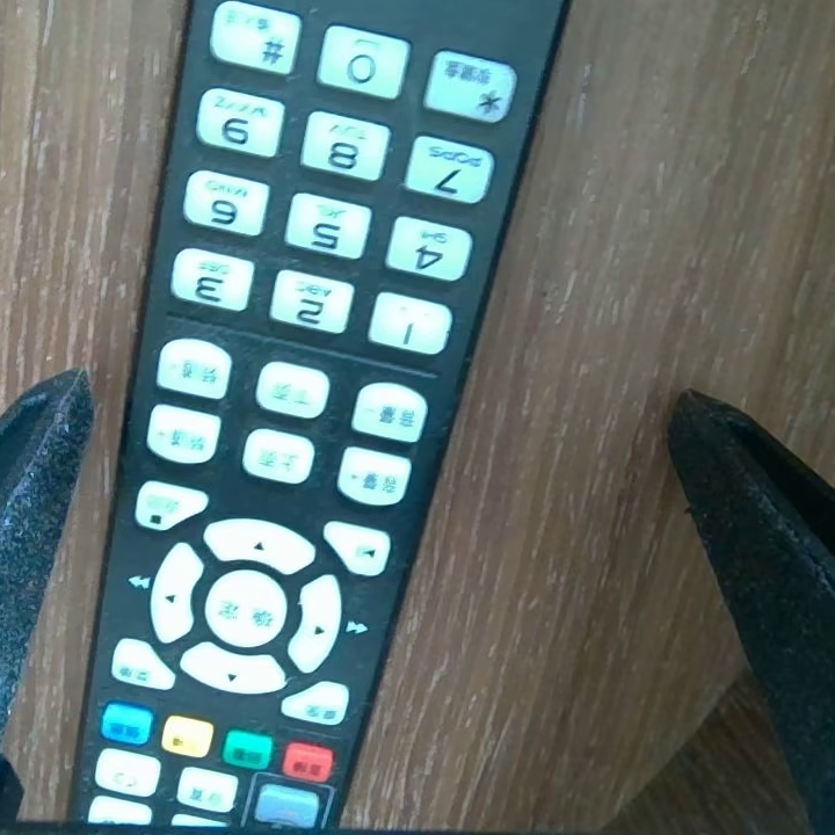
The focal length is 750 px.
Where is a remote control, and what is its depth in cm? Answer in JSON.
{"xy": [355, 106], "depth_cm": 10.0}
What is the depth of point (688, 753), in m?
0.145
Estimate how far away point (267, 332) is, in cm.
10.8
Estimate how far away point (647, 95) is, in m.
0.119
